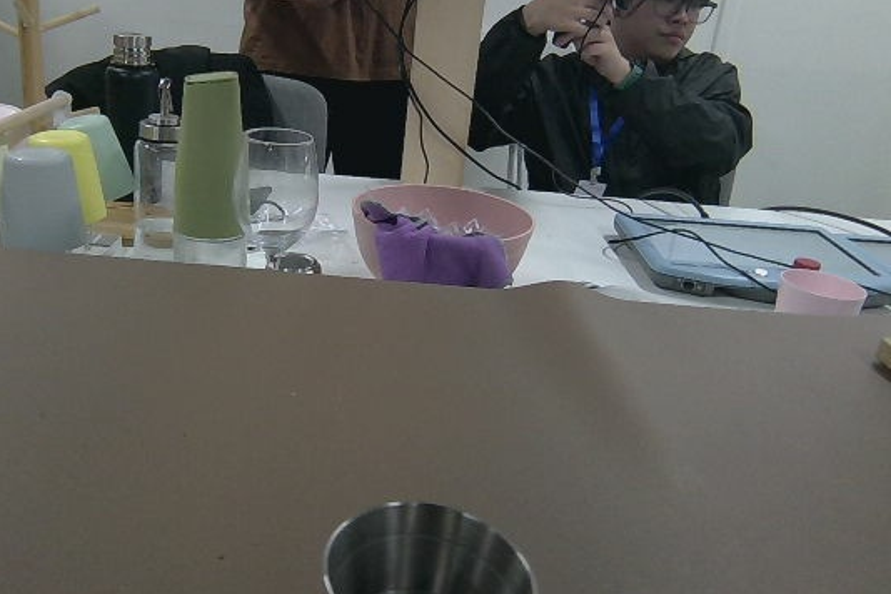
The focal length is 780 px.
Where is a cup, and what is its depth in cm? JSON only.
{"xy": [417, 574], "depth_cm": 19.4}
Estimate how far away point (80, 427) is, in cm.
40.6
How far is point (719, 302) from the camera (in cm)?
90.2
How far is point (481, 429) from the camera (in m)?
0.433
